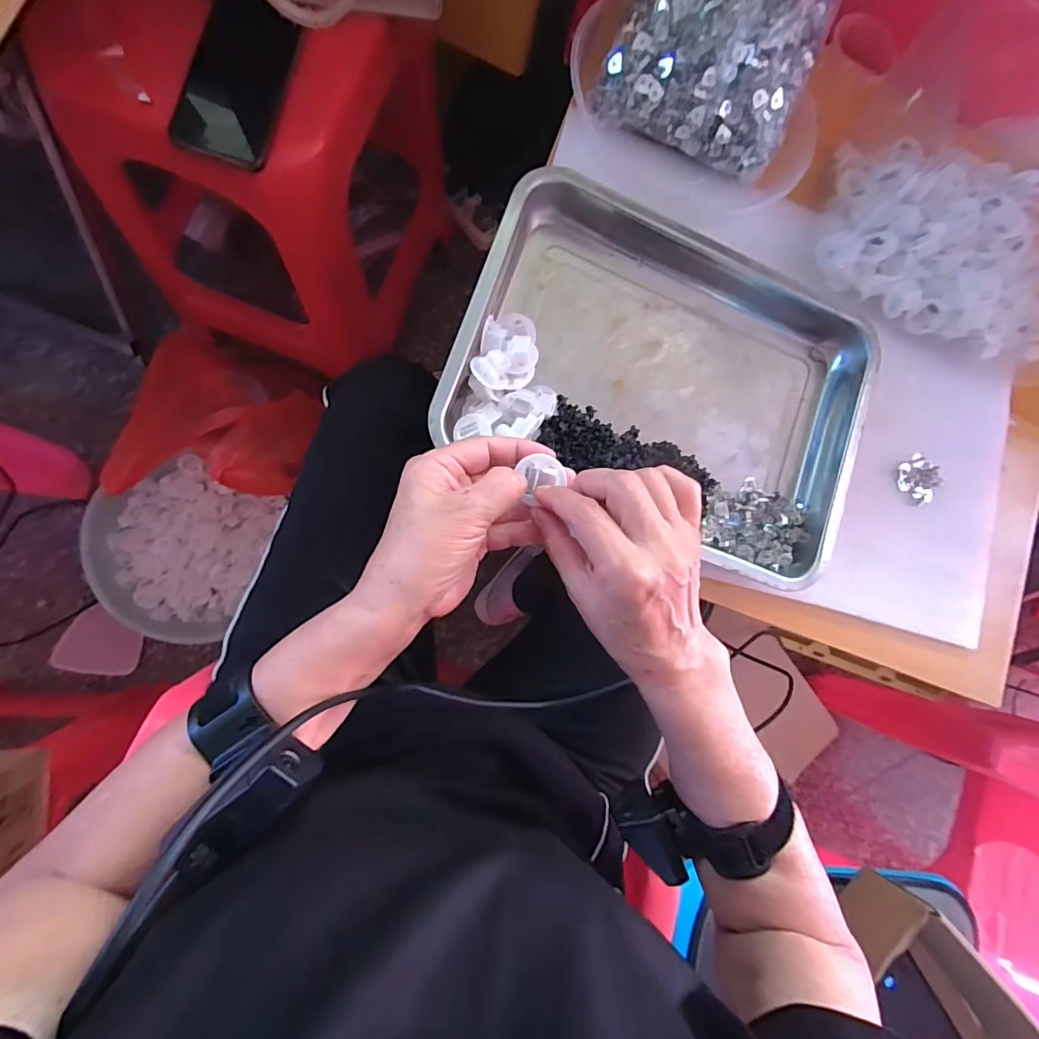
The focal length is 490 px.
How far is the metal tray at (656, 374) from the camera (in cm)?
42.4
